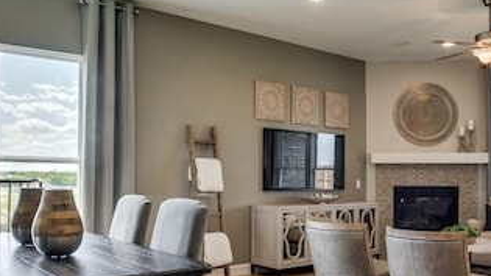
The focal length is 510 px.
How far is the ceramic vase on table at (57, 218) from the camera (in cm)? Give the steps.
Edge pixels: (57, 187), (57, 259)
Real size: about 34.9 cm
Apparent size = 259 - 187 = 72 px
Depth = focal length * real size / apparent size = 510 * 34.9 / 72 = 247.2 cm
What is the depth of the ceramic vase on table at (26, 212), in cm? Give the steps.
Edge pixels: (33, 187), (21, 245)
Real size: about 33.4 cm
Apparent size = sqrt((33 - 21)^2 + (245 - 187)^2) = 59 px
Depth = focal length * real size / apparent size = 510 * 33.4 / 59 = 288.7 cm
